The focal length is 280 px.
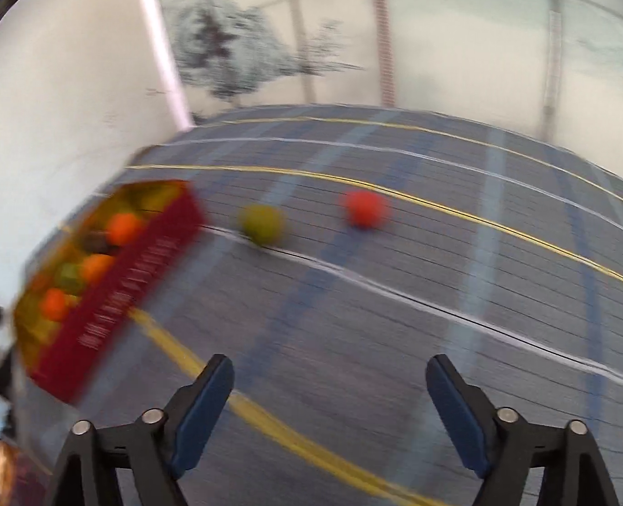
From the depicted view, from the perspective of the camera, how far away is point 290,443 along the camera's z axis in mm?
117

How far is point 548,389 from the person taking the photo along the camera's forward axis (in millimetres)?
103

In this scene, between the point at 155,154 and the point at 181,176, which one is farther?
the point at 155,154

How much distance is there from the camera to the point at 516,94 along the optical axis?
1.735ft

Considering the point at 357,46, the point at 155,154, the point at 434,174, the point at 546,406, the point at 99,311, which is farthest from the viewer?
the point at 357,46

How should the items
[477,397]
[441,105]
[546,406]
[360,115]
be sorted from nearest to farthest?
1. [477,397]
2. [546,406]
3. [360,115]
4. [441,105]

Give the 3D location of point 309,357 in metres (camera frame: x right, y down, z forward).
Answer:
(-0.001, 0.060, 0.153)

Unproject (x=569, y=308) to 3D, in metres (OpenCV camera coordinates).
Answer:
(0.186, 0.034, 0.135)

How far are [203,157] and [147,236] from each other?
29.7 centimetres

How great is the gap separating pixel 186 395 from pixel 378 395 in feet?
0.319

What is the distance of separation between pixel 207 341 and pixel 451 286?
0.551 ft

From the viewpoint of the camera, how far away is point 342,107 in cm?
55.1

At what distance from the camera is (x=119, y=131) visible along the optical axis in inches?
52.72

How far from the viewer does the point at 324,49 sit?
0.889m

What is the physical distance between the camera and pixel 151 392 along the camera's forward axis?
147 millimetres

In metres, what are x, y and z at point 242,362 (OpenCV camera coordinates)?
(-0.043, 0.065, 0.157)

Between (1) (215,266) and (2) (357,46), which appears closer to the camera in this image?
(1) (215,266)

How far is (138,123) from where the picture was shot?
4.707 ft

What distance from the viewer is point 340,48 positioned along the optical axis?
821 millimetres

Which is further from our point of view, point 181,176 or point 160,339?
point 181,176

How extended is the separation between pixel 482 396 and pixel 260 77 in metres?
1.483

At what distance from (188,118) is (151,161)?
142.5 centimetres

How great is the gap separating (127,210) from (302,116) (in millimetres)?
372
